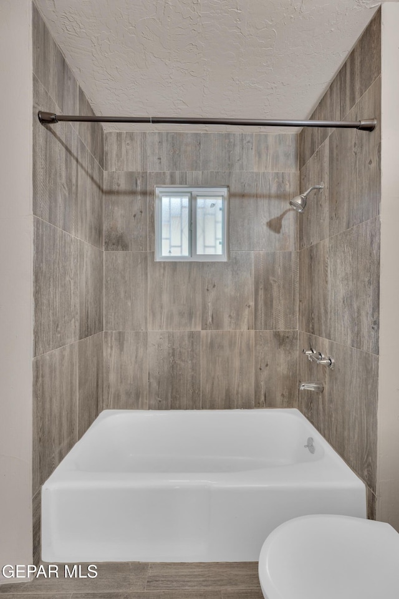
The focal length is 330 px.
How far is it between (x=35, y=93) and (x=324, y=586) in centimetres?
212

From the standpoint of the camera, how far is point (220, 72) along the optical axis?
1.72 metres

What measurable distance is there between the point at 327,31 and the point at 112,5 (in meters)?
0.94

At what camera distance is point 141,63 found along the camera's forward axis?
166 centimetres

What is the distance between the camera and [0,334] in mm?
1339

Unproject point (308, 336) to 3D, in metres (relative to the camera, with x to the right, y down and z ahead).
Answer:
(0.72, 0.24, 2.16)

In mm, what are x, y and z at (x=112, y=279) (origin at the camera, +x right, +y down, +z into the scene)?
(-620, -140, 2336)

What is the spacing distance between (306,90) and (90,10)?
1196 millimetres

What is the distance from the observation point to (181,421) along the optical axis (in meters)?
2.25

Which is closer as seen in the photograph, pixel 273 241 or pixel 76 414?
pixel 76 414

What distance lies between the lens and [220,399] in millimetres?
2340

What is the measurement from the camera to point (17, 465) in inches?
52.9

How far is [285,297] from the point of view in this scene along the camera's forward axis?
236 cm

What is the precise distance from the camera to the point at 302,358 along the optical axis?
7.52 feet

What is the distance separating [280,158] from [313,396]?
64.9 inches

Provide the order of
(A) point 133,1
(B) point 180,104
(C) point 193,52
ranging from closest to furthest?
(A) point 133,1
(C) point 193,52
(B) point 180,104

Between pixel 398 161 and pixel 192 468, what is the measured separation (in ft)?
6.74

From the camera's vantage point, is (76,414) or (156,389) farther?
(156,389)

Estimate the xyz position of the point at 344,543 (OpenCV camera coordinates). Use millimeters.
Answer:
(503, 845, 1137)

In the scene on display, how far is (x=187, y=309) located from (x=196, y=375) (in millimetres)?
471

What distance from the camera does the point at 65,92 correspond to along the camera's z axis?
167 centimetres

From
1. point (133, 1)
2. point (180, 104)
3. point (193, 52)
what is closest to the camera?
point (133, 1)

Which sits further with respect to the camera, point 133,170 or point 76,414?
point 133,170
